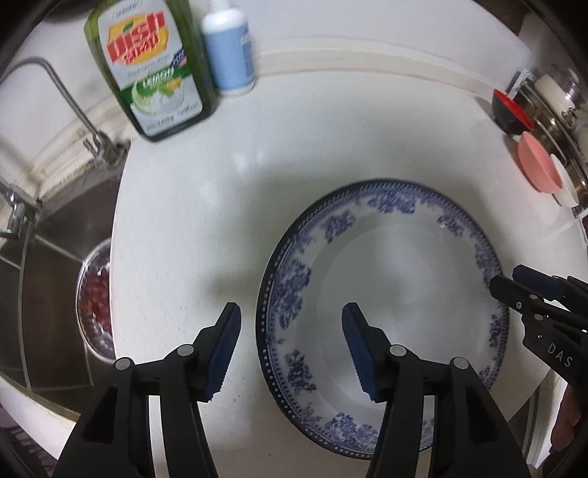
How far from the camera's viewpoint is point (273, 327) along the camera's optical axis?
5.26 inches

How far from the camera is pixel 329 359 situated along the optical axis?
135 mm

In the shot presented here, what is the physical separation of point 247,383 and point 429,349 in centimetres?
14.7

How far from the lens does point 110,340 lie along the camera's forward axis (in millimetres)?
300

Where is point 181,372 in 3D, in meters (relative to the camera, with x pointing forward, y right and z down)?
(0.062, -0.038, 0.042)

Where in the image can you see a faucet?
(66, 99)

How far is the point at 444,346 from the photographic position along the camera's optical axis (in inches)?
5.76

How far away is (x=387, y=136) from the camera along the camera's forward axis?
0.739 feet

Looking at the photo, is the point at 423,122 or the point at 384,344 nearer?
the point at 384,344

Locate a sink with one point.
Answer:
(48, 287)

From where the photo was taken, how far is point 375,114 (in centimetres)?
24.0

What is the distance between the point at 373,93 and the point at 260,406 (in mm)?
397

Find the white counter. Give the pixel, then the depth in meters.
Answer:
(191, 228), 0.188 meters

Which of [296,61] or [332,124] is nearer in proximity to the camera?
[332,124]

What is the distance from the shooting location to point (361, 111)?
0.242m

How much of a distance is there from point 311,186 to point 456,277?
0.514ft

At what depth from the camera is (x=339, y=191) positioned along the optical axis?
165 mm

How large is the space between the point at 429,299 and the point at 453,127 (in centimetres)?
28.1

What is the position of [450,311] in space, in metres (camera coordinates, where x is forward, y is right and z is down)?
(0.156, 0.139, 0.054)

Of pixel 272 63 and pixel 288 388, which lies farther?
pixel 272 63
